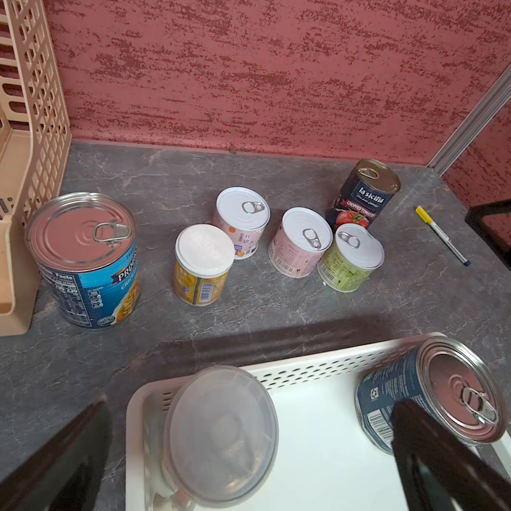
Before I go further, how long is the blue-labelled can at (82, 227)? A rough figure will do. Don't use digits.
thirteen centimetres
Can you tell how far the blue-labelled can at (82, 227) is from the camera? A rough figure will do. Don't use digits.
twenty-six centimetres
